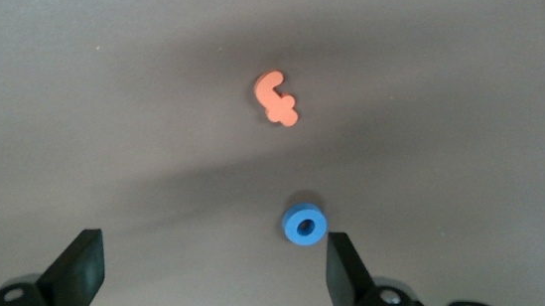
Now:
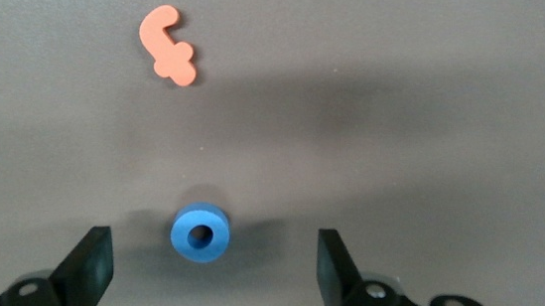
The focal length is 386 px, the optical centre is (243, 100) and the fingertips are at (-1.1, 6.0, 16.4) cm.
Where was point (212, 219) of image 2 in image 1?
[314, 215]
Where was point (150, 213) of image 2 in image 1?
[263, 210]
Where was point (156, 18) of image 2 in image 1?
[268, 81]
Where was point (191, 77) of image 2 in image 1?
[294, 120]
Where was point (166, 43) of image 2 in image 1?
[275, 97]
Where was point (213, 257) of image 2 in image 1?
[315, 240]
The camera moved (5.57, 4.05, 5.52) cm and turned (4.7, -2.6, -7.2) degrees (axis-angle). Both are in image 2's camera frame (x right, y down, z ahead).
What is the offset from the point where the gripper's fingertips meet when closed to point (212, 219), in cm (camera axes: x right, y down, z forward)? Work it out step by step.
In image 1: (314, 215)
Lens distortion: small
With the camera's turn undone = (314, 215) rotated by (-4.7, 2.6, 7.2) degrees = (317, 261)
Shift in x = 317 - 212 = 105 px
Pixels from centre = 317 - 243 = 74 px
Depth = (focal length × move right - pixels from centre × move ahead) / shift = (386 × 5.57 - 74 × 5.52) / 105 = (2150.02 - 408.48) / 105 = 1741.54 / 105 = 16.6 cm
Right of the camera = (x - centre x) × depth / focal length = (212 - 243) × 16.6 / 386 = -1.3 cm
Down from the camera = (y - centre y) × depth / focal length = (219 - 100) × 16.6 / 386 = 5.1 cm
Offset = (right, down, depth) - fingertips = (-1.3, 5.1, 16.6) - (-1.1, 6.0, 16.4) = (-0.2, -0.9, 0.2) cm
Would the fingertips close on that exact spot? yes
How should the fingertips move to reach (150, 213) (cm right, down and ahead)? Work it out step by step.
In image 1: (263, 210)
Lens distortion: small
With the camera's turn undone = (263, 210) rotated by (-4.7, 2.6, 7.2) degrees = (265, 248)
Shift in x = 265 - 150 = 115 px
Pixels from centre = 265 - 243 = 22 px
Depth = (focal length × move right - pixels from centre × move ahead) / shift = (386 × 5.57 - 22 × 5.52) / 115 = (2150.02 - 121.44) / 115 = 2028.58 / 115 = 17.6 cm
Right of the camera = (x - centre x) × depth / focal length = (150 - 243) × 17.6 / 386 = -4.2 cm
Down from the camera = (y - centre y) × depth / focal length = (213 - 100) × 17.6 / 386 = 5.2 cm
Offset = (right, down, depth) - fingertips = (-4.2, 5.2, 17.6) - (-1.1, 6.0, 16.4) = (-3.1, -0.8, 1.2) cm
Would the fingertips close on that exact spot? maybe
